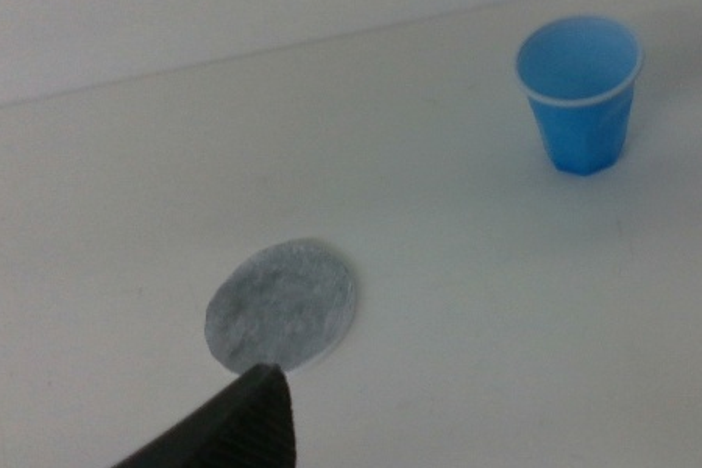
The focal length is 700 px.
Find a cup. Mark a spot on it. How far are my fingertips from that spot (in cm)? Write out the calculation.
Where the fingertips would meet: pixel (501, 424), depth ≈ 11.9 cm
Cup: pixel (581, 58), depth ≈ 40.7 cm
Ahead = object depth − fingertip depth = 40.7 − 11.9 = 28.8 cm
Right of the fingertips ≈ 6.4 cm
Down from the fingertips ≈ -13.4 cm
Straight-line distance = √(ahead² + right² + down²) = √(28.8² + 6.4² + (-13.4)²) = 32.4 cm
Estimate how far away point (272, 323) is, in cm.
40.9
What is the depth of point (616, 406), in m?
0.347
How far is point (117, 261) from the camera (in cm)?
46.9
